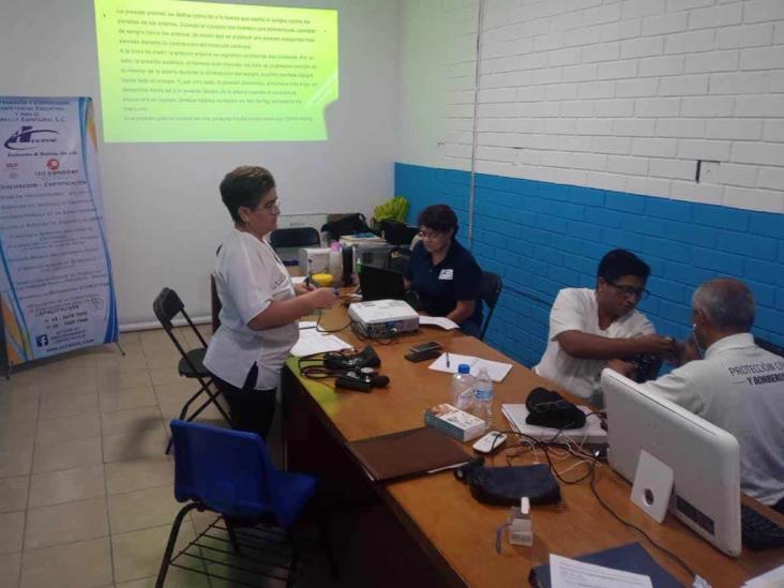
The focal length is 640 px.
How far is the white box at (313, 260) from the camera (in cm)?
382.2
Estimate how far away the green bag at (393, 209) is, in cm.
571.1
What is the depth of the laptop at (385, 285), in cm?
329.7
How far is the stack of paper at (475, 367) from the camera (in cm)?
256.1
